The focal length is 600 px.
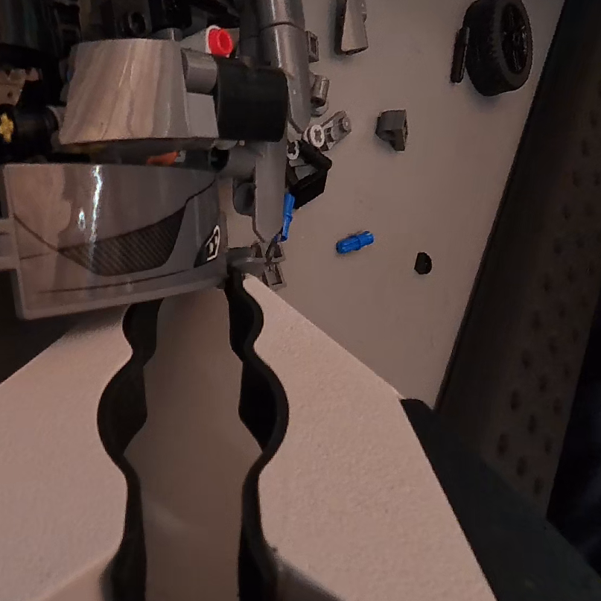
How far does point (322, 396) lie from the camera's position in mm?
97

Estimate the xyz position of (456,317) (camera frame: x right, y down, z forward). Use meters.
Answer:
(0.067, 0.010, 0.293)

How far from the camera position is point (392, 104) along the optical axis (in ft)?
0.833

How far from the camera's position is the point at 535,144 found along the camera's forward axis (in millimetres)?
341

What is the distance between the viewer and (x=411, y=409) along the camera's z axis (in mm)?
95

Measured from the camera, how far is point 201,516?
0.172 m

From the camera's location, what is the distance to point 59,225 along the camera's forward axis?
8.8 centimetres

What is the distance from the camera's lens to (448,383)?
0.912 ft

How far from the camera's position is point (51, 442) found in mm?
80

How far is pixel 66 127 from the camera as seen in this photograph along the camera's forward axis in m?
0.091
